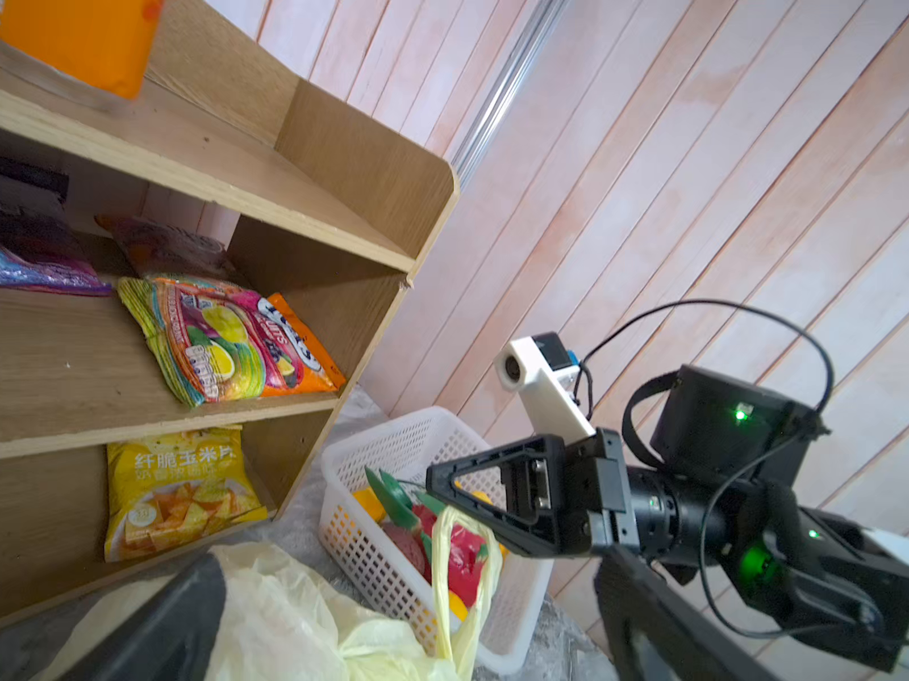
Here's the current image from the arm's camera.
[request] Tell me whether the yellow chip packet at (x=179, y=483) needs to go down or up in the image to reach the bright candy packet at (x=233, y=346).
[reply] up
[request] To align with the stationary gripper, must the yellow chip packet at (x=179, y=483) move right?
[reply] yes
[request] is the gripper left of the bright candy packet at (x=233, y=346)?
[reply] no
